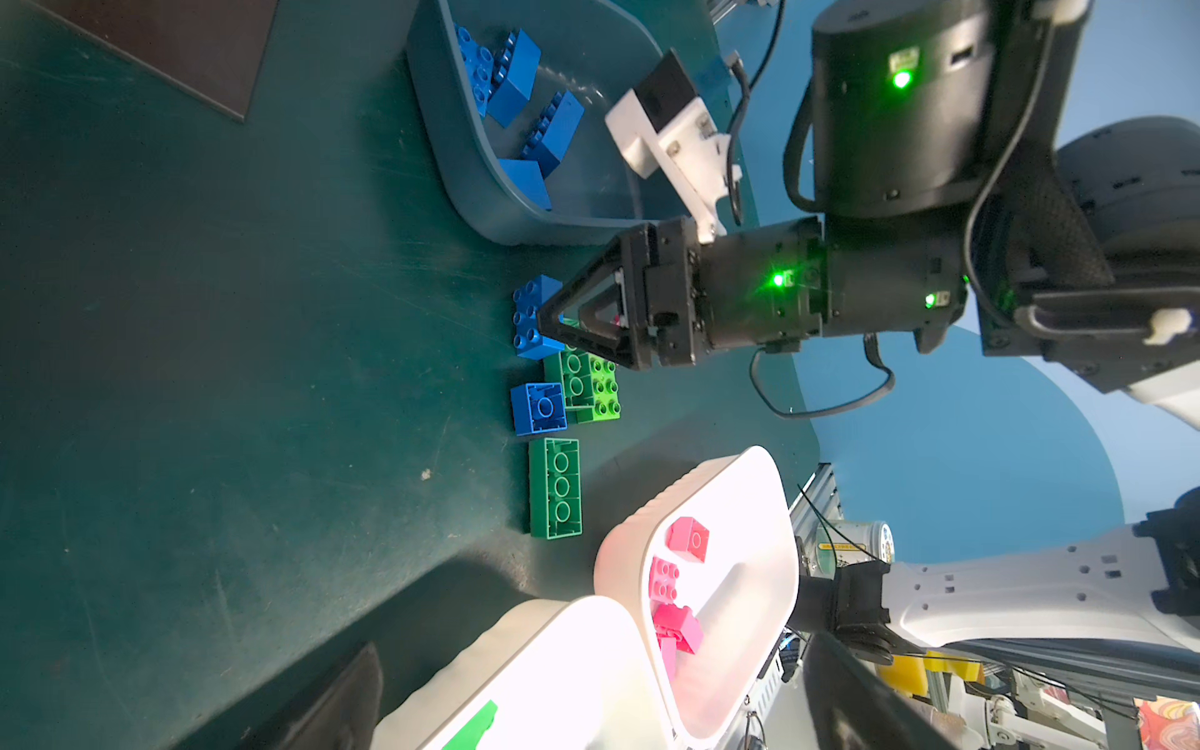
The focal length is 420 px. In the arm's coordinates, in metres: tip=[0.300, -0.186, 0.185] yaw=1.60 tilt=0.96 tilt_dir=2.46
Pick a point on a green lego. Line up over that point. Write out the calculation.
Green lego: at (556, 514)
Spot straight below the gripper: (359, 560)
Offset right in the image ≈ 0.115 m
Offset up in the image ≈ 0.019 m
Image right, in the arm's axes = (cos(yaw), sin(yaw)) = (cos(1.60), sin(1.60)) = (-0.029, 1.000)
Image up, in the arm's axes = (-sin(yaw), cos(yaw)) = (-1.000, -0.029)
Move = offset right * image right + offset up * image up = 0.115 * (-0.029, 1.000) + 0.019 * (-1.000, -0.029) = (-0.022, 0.114) m
Goal = tip + move = (0.300, -0.186) + (-0.022, 0.114) = (0.278, -0.072) m
Distance to move = sqrt((-0.022)^2 + 0.114^2) = 0.116 m
Lined up before the move (within 0.02 m)? 0.116 >= 0.02, so no
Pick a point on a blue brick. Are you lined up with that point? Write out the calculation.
Blue brick: at (539, 407)
Spot straight below the gripper: (359, 560)
Offset right in the image ≈ 0.102 m
Offset up in the image ≈ 0.086 m
Image right, in the arm's axes = (cos(yaw), sin(yaw)) = (cos(1.60), sin(1.60)) = (-0.029, 1.000)
Image up, in the arm's axes = (-sin(yaw), cos(yaw)) = (-1.000, -0.029)
Move = offset right * image right + offset up * image up = 0.102 * (-0.029, 1.000) + 0.086 * (-1.000, -0.029) = (-0.089, 0.100) m
Goal = tip + move = (0.300, -0.186) + (-0.089, 0.100) = (0.211, -0.086) m
Distance to move = sqrt((-0.089)^2 + 0.100^2) = 0.134 m
Lined up (within 0.02 m)? 0.134 >= 0.02, so no
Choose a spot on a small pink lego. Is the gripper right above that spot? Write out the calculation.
Small pink lego: at (685, 535)
Spot straight below the gripper: (359, 560)
Offset right in the image ≈ 0.269 m
Offset up in the image ≈ -0.004 m
Image right, in the arm's axes = (cos(yaw), sin(yaw)) = (cos(1.60), sin(1.60)) = (-0.029, 1.000)
Image up, in the arm's axes = (-sin(yaw), cos(yaw)) = (-1.000, -0.029)
Move = offset right * image right + offset up * image up = 0.269 * (-0.029, 1.000) + (-0.004) * (-1.000, -0.029) = (-0.004, 0.269) m
Goal = tip + move = (0.300, -0.186) + (-0.004, 0.269) = (0.296, 0.083) m
Distance to move = sqrt((-0.004)^2 + 0.269^2) = 0.269 m
Lined up (within 0.02 m)? 0.269 >= 0.02, so no
